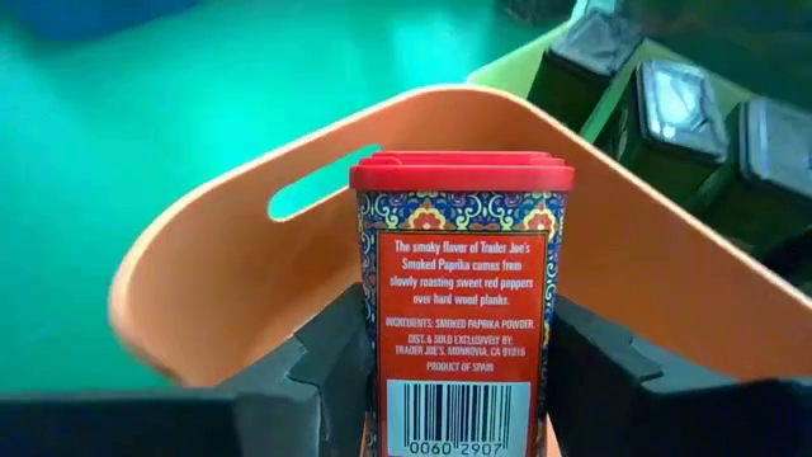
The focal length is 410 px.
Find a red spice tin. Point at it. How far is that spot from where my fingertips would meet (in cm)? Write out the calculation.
Where the fingertips would meet: at (451, 300), depth: about 10.9 cm
Red spice tin: at (462, 305), depth: about 8.0 cm
Forward = object depth - fingertip depth = 8.0 - 10.9 = -2.9 cm
Right of the fingertips: about -0.1 cm
Down from the fingertips: about -0.4 cm
Distance = sqrt(forward^2 + right^2 + down^2) = sqrt((-2.9)^2 + (-0.1)^2 + (-0.4)^2) = 2.9 cm
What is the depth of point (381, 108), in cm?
13.8
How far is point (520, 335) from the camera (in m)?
0.08
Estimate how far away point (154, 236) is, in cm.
10.0
